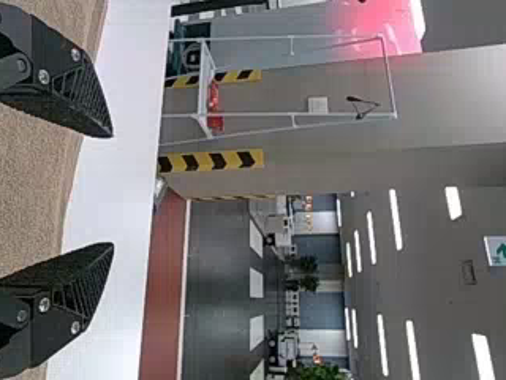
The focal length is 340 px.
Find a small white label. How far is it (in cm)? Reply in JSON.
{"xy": [503, 252], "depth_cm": 258.4}
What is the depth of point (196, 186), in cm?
266.7
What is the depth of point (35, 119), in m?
0.294
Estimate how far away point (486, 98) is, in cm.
202.4
